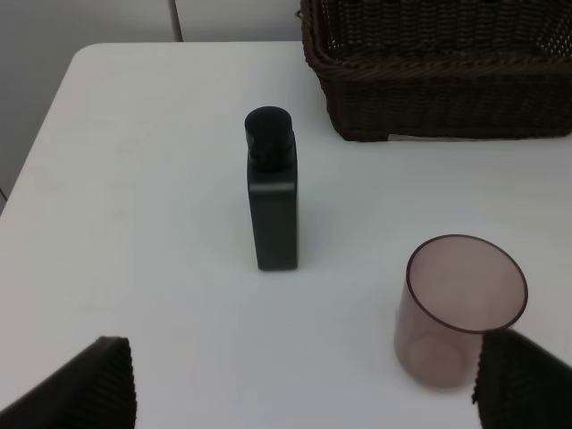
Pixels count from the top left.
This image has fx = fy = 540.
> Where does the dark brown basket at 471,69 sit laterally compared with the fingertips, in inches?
Right 5.7 in
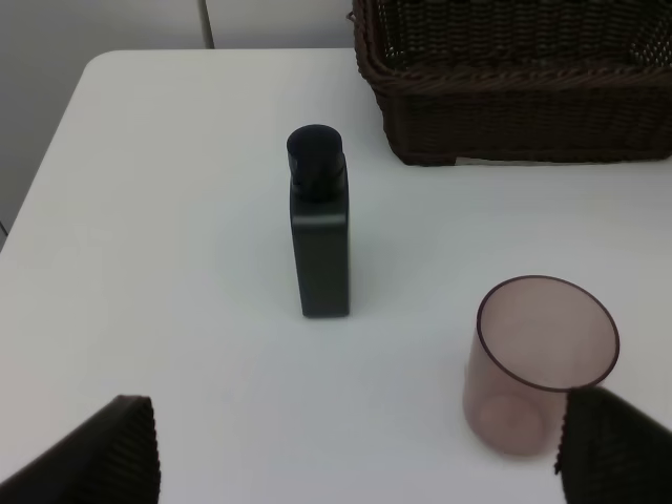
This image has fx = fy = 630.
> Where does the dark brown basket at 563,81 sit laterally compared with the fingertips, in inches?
Right 5.9 in
